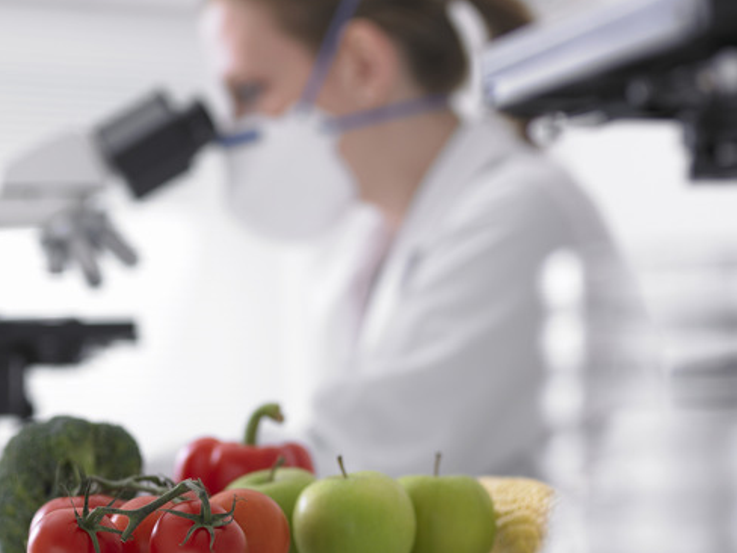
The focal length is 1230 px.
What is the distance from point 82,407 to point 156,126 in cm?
241

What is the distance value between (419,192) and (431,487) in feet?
3.14

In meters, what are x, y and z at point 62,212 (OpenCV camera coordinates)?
(-0.35, -0.07, 1.40)

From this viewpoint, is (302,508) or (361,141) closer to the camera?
(302,508)

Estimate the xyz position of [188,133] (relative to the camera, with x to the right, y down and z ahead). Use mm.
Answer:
(-213, -169, 1439)

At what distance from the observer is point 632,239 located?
2.80 metres

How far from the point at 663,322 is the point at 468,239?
98cm

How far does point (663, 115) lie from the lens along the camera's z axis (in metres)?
0.71

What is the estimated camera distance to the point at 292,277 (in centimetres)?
392

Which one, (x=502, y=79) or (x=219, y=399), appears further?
(x=219, y=399)

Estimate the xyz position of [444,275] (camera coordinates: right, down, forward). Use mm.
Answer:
(90, -1, 1460)

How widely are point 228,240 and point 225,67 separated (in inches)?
81.9

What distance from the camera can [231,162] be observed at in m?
1.86

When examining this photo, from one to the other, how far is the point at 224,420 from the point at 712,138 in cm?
333

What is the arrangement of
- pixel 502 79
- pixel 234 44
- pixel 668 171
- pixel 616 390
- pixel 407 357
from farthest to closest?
pixel 668 171
pixel 234 44
pixel 407 357
pixel 502 79
pixel 616 390

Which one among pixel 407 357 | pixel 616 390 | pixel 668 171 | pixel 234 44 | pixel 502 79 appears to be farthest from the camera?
pixel 668 171

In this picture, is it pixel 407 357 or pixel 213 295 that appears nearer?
pixel 407 357

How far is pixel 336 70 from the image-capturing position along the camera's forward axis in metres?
1.83

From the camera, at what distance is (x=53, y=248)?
1464mm

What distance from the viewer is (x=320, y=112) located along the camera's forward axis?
1.85m

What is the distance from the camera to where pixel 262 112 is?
1838 millimetres

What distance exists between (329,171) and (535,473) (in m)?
0.61

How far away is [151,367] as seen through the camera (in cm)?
379
